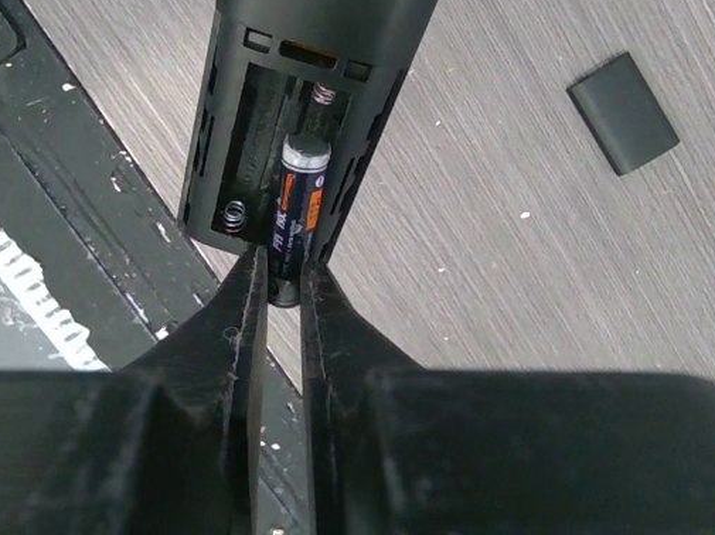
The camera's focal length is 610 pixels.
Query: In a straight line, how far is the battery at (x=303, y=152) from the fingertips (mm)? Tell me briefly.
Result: Estimated at 38 mm.
